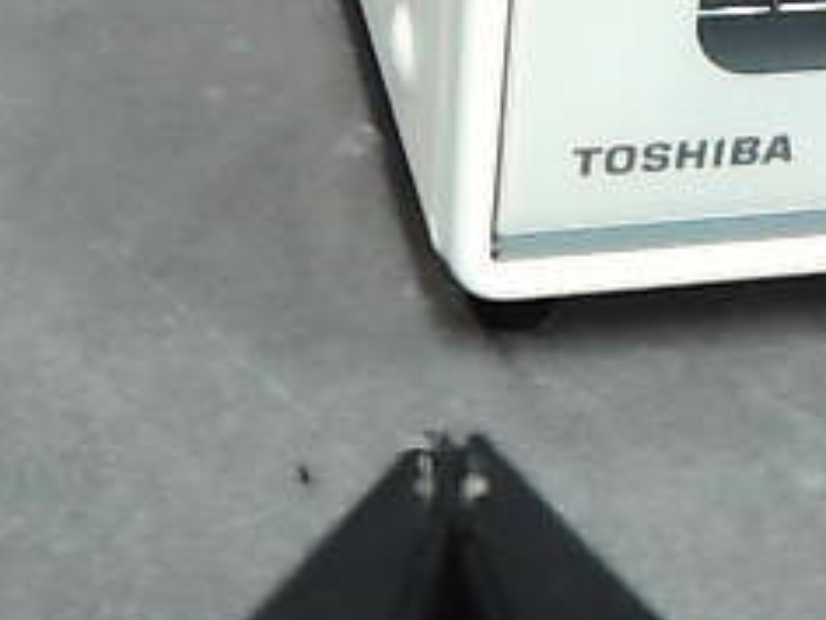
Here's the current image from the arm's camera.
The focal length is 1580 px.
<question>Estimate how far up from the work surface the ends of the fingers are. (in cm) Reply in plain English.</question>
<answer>The tips are 11.1 cm up.</answer>
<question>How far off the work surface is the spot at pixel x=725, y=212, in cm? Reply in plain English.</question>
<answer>It's 3.8 cm up.</answer>
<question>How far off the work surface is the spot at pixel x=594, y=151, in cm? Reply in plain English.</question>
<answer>It's 5.3 cm up.</answer>
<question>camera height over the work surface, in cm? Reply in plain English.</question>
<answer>The camera is at 20.5 cm.</answer>
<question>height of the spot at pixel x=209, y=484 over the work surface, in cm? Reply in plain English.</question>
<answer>Its height is 0.0 cm.</answer>
